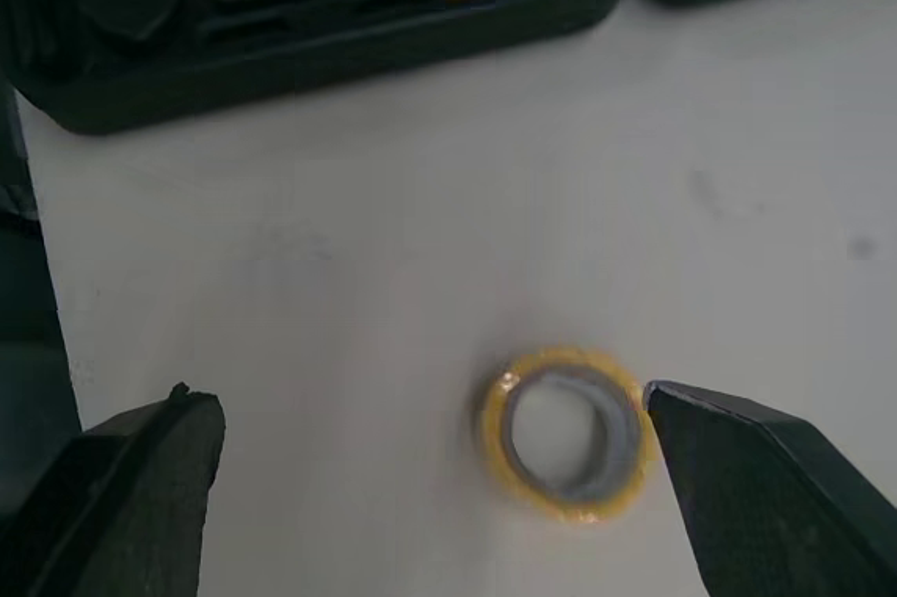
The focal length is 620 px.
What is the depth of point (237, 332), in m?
0.181
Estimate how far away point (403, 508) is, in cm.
16.6
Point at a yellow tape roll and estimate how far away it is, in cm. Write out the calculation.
Pixel: (595, 365)
Edge pixels: (493, 384), (645, 474)
Size in the image = √((645 - 493)² + (474 - 384)²) = 177 px
True size ≈ 4.7 cm
Distance from the camera = focal length · true size / size in the image = 620 · 4.7 / 177 = 16.5 cm
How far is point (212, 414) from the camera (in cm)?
9.8
